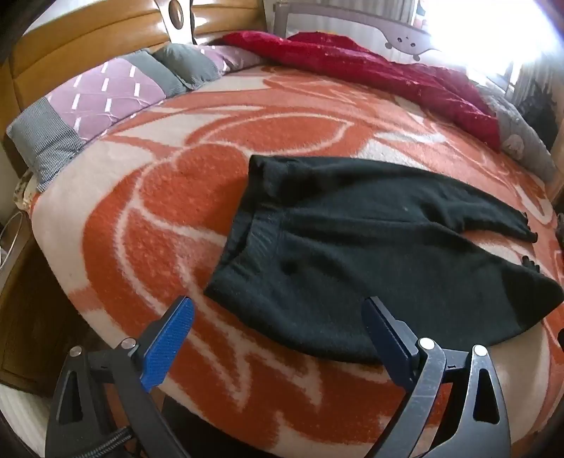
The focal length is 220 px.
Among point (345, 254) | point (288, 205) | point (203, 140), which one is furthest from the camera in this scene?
point (203, 140)

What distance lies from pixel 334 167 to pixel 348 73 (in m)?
0.749

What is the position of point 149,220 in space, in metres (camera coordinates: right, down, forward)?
(-0.159, -0.022, 0.244)

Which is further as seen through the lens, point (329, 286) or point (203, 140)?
point (203, 140)

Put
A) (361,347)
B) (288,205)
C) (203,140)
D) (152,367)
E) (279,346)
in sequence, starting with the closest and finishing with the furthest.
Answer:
(152,367)
(361,347)
(279,346)
(288,205)
(203,140)

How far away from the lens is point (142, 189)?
28.1 cm

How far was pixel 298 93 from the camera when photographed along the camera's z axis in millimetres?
549

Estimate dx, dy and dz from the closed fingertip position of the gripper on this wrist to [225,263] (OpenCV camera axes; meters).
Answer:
(-0.043, -0.013, 0.054)

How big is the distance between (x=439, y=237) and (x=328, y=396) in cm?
22.9

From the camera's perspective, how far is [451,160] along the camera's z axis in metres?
0.389

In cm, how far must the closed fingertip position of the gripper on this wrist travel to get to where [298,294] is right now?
6.1

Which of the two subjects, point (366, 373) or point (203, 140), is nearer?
point (366, 373)

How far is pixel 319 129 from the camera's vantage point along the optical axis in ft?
1.347

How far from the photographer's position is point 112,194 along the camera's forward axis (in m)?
0.272

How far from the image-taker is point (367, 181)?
299mm

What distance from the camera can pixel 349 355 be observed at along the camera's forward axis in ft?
0.474

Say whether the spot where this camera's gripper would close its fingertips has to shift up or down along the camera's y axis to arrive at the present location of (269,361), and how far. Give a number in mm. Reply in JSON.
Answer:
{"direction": "down", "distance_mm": 69}

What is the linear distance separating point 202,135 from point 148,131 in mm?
160

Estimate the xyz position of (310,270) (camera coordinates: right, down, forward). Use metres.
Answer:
(0.031, 0.030, 0.201)

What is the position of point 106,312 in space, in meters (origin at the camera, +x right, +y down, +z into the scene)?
(-0.187, 0.082, 0.178)

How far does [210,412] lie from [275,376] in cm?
6.9

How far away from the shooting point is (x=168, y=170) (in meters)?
0.310

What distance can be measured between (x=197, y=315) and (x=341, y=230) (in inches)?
6.67

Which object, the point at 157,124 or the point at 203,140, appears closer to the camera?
the point at 203,140

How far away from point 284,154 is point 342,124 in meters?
0.202

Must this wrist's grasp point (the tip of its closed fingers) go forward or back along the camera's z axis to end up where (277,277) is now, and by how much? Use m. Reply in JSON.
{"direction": "forward", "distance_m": 0.061}

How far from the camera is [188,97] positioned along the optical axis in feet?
1.800
